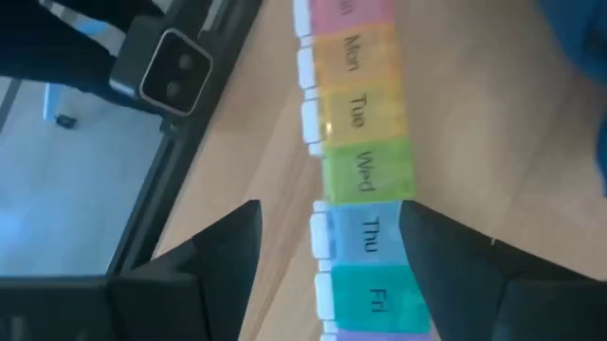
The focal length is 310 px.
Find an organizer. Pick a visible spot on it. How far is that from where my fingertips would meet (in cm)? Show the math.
Where the fingertips would meet: pixel (332, 221), depth ~ 10.9 cm
Organizer: pixel (372, 308), depth ~ 15.2 cm
Forward = object depth - fingertip depth = 15.2 - 10.9 = 4.3 cm
Right of the fingertips ~ 2.4 cm
Down from the fingertips ~ 5.1 cm
Straight-line distance = sqrt(forward**2 + right**2 + down**2) = sqrt(4.3**2 + 2.4**2 + 5.1**2) = 7.1 cm
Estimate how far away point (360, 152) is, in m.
0.158
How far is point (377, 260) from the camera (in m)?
0.153
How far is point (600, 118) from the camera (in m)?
0.151
